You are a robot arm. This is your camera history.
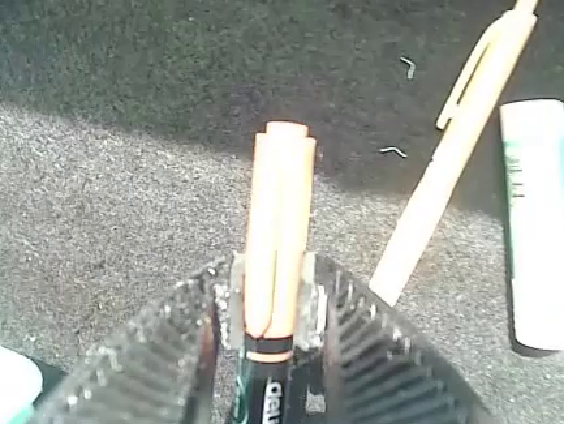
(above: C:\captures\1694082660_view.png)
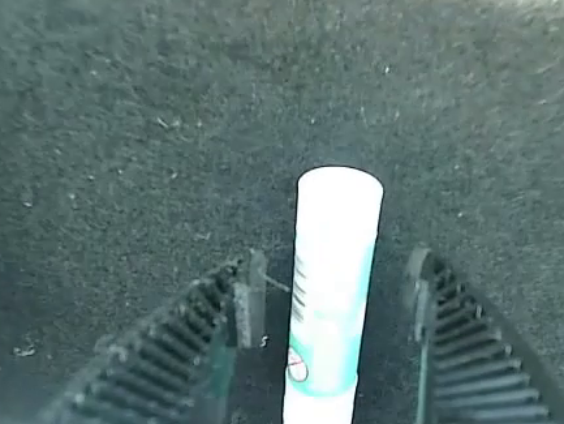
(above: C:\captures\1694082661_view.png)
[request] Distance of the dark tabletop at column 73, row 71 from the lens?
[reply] 15 cm from the camera.
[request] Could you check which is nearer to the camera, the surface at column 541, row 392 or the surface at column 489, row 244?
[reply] The surface at column 541, row 392 is the nearer one.
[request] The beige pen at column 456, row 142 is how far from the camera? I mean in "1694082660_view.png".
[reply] It's roughly 21 cm from the lens.
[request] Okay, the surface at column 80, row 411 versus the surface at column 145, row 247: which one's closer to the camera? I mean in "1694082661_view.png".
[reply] The surface at column 80, row 411.
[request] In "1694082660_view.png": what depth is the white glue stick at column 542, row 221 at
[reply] It's 21 cm away.
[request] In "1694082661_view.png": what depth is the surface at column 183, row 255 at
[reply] Approximately 17 cm.
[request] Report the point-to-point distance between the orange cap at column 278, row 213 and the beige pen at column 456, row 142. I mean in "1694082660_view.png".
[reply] I'd say 10 cm.
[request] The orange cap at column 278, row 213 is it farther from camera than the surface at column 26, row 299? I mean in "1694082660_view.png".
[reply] nope
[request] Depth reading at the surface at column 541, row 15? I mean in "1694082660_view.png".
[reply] Close to 22 cm.
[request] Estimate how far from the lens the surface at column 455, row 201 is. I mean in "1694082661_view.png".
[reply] Depth: 16 cm.
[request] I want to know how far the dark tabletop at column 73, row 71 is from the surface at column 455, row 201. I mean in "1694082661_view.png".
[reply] Somewhere around 10 cm.
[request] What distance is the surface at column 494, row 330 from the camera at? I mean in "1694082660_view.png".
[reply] Estimated at 23 cm.
